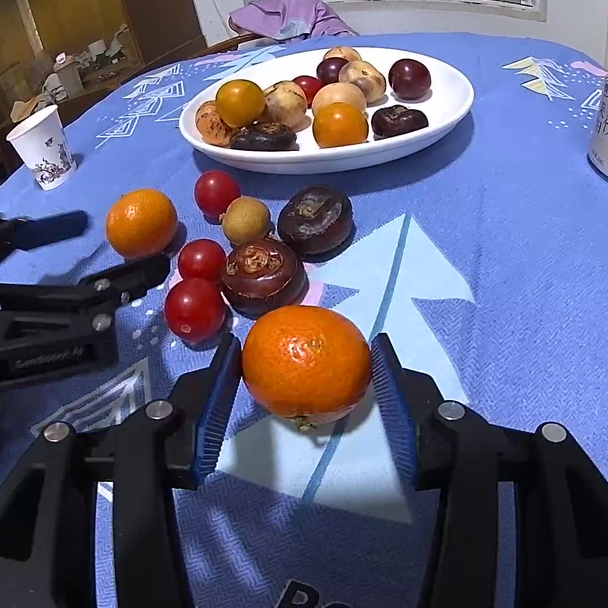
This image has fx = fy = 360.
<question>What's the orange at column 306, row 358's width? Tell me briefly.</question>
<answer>My estimate is 4.3 centimetres.</answer>
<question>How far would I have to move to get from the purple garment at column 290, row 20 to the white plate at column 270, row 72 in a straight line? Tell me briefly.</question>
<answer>Somewhere around 77.5 centimetres.</answer>
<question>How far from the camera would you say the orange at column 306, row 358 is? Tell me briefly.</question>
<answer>Depth: 10.5 centimetres.</answer>
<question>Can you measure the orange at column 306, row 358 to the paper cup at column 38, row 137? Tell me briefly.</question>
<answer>Roughly 38.0 centimetres in a straight line.</answer>
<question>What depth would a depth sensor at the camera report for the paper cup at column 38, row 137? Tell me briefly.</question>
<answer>The depth is 29.3 centimetres.</answer>
